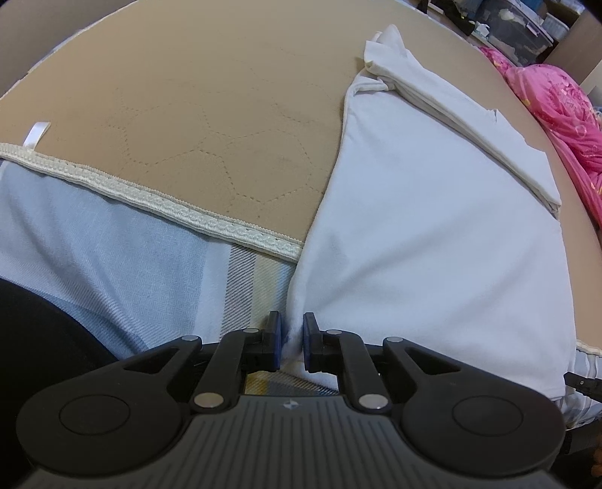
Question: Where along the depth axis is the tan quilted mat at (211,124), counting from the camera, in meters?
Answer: Maybe 0.206 m.

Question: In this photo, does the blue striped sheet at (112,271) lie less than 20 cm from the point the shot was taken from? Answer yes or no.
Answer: Yes

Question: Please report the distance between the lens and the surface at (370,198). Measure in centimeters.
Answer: 20.9 cm, roughly.

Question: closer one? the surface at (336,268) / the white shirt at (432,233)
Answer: Closer: the surface at (336,268)

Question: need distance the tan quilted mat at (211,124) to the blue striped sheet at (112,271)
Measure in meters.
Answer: The distance is about 0.139 m.

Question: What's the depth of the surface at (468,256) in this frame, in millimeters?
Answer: Roughly 211 mm.

